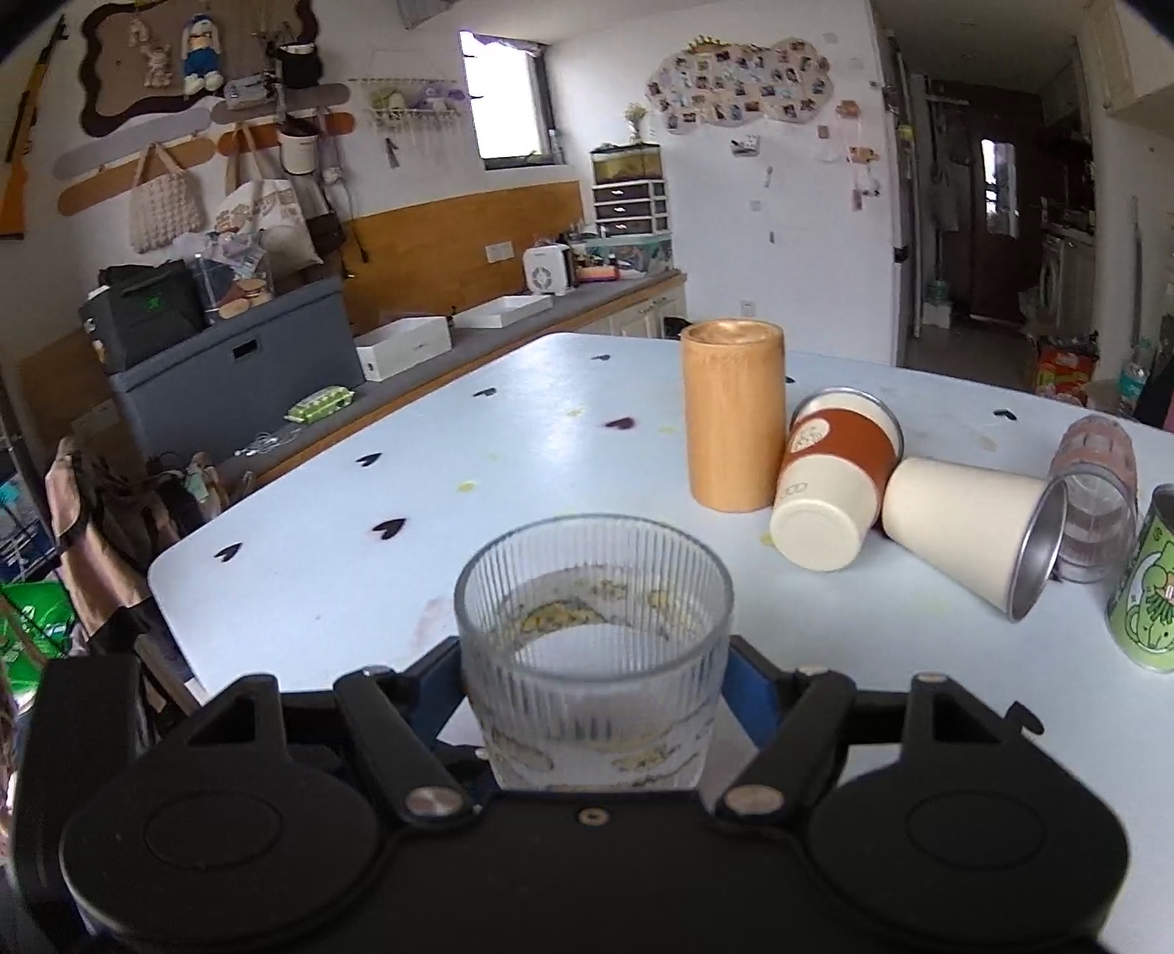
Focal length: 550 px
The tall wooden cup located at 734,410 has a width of 70 mm.
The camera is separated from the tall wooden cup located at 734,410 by 338 mm.
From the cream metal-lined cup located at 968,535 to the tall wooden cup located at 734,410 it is 165 mm.
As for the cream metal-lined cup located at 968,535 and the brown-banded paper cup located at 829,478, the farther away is the brown-banded paper cup.
